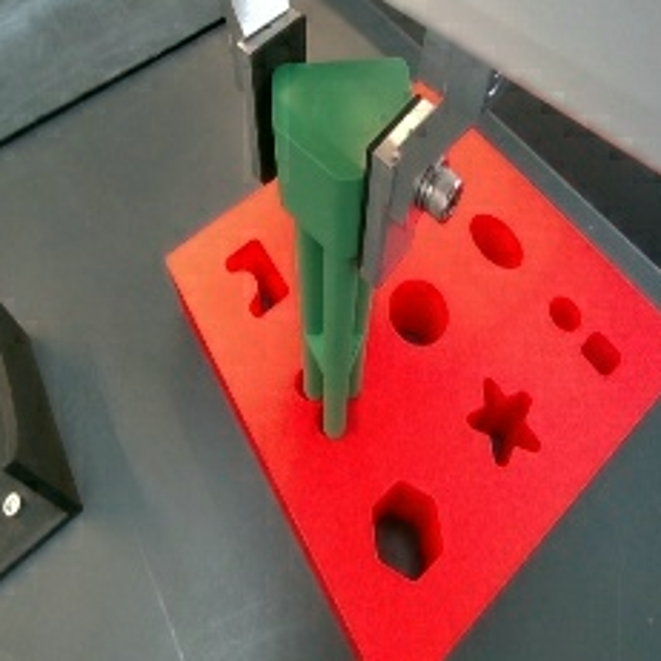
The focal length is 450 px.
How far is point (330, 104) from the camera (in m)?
0.126
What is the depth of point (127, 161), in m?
0.400
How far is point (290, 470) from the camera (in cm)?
23.2
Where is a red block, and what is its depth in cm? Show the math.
Location: (507, 359)
Opposite edges: (263, 468), (632, 284)
Apparent size = √((632 - 263)² + (468 - 284)²) = 412 px
Physical size ≈ 23.6 cm
Distance = focal length · physical size / apparent size = 450 · 23.6 / 412 = 25.8 cm
